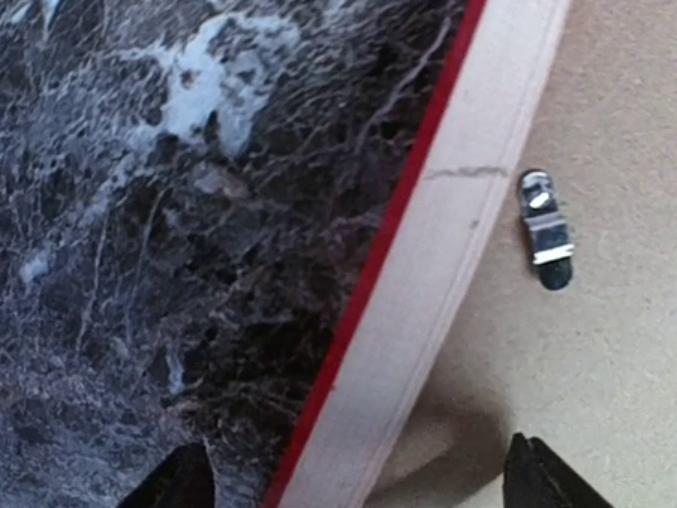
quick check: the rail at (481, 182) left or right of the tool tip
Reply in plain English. Right, as far as I can tell.
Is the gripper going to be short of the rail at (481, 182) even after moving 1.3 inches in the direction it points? no
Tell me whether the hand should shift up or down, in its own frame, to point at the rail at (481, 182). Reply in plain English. Move up.
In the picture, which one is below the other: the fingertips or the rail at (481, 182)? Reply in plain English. In the picture, the fingertips are below the rail at (481, 182).
